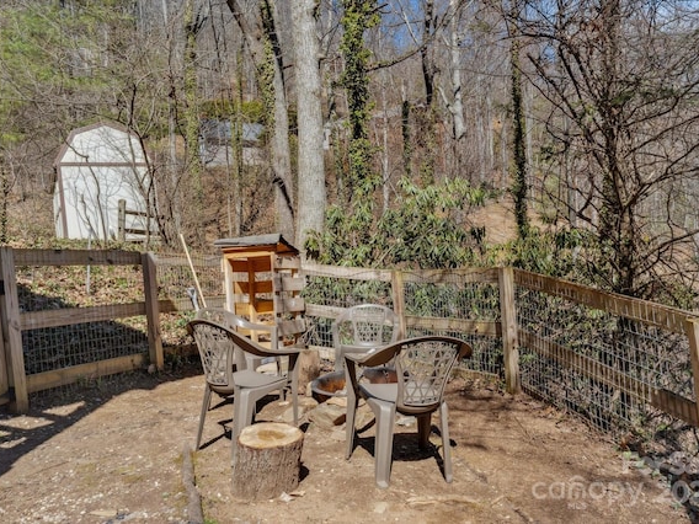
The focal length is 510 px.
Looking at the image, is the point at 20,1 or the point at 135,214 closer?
the point at 20,1

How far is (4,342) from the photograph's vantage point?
15.1 ft

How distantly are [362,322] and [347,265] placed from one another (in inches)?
60.0

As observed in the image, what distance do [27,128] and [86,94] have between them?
2588 millimetres

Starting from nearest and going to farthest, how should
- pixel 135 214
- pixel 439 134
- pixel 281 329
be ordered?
pixel 281 329, pixel 135 214, pixel 439 134

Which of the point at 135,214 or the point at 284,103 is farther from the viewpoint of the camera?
the point at 135,214

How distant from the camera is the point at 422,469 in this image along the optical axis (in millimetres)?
3449

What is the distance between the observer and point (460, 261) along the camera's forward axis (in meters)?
6.39

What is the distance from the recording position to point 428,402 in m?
3.24

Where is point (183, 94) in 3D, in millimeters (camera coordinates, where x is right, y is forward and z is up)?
(-4216, 13169, 4281)

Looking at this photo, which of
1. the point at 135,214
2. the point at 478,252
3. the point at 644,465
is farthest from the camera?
the point at 135,214

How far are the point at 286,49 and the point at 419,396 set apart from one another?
1802 cm

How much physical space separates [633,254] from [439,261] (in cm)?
249

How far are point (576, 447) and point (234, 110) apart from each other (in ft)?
53.4

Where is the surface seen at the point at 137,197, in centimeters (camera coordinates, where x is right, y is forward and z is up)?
(-557, 1358, 170)

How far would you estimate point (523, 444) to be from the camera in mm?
3863

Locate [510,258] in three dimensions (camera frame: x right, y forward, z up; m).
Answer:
(1.90, 6.06, 0.04)

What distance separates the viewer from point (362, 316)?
4987mm

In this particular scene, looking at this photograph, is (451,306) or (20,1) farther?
(20,1)

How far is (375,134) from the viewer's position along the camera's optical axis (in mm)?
20973

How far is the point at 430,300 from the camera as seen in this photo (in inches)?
228

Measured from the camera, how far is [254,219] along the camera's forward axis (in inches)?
672

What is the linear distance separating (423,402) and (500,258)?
349cm
